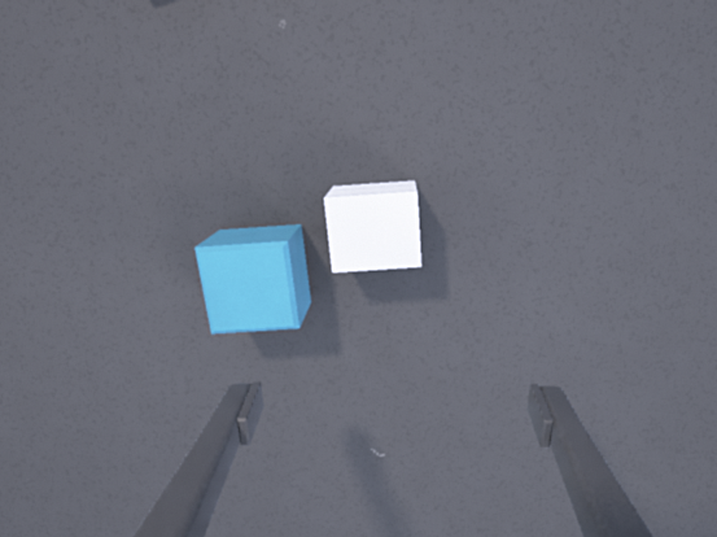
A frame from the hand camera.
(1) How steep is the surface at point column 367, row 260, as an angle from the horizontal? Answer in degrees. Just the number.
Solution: 0
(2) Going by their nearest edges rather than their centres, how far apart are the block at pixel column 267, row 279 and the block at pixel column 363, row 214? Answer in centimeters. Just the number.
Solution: 1.1
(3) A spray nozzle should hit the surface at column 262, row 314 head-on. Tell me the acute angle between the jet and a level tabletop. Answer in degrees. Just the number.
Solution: 90
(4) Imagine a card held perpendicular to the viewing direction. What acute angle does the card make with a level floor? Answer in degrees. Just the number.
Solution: 16
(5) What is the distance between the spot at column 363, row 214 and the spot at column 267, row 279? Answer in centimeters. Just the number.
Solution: 3.3
